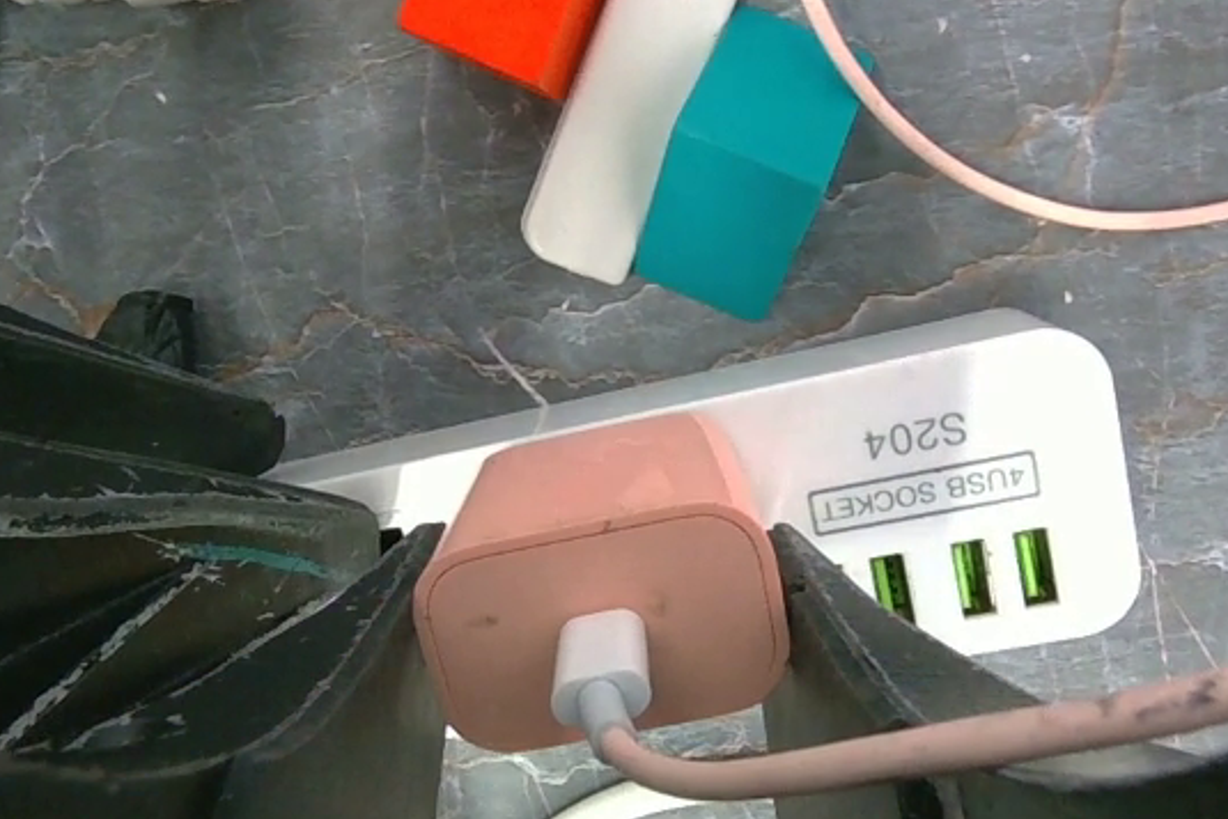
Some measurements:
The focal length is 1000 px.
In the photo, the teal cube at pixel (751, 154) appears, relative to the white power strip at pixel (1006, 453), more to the left.
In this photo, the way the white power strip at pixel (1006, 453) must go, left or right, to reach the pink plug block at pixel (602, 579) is left.
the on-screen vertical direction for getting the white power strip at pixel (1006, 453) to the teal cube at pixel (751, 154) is up
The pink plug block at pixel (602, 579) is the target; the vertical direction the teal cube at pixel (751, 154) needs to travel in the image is down.
